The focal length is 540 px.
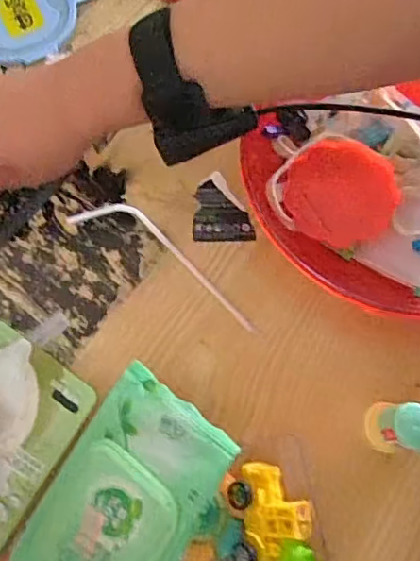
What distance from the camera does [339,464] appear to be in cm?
36.2

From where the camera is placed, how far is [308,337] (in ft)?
1.24

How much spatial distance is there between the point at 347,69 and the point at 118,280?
0.20 metres

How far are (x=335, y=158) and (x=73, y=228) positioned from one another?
19.4 centimetres

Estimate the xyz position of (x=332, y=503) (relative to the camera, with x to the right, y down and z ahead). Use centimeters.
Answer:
(7.2, 12.8, 35.7)

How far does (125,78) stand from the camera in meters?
0.29

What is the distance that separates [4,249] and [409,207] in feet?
0.94

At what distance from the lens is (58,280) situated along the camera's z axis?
1.238ft

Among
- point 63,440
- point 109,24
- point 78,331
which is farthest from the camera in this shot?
point 109,24

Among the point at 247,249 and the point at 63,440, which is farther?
the point at 247,249

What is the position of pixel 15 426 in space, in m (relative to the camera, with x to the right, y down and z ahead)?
(-0.114, 0.083, 0.333)

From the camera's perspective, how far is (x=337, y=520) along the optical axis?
0.36 m

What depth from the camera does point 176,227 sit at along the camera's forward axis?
392mm

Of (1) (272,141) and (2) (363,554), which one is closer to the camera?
(2) (363,554)

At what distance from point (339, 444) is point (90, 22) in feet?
1.23

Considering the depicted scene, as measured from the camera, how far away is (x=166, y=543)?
0.966 feet

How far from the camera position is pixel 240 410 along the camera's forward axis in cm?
36.2

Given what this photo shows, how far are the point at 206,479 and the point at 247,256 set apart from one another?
0.496 feet

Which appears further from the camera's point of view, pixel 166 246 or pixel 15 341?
pixel 166 246

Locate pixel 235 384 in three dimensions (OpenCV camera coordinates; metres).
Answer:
(0.015, 0.063, 0.366)

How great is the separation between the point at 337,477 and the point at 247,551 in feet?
0.25

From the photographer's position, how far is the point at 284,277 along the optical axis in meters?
0.39

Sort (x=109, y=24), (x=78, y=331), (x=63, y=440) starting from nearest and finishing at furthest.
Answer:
1. (x=63, y=440)
2. (x=78, y=331)
3. (x=109, y=24)
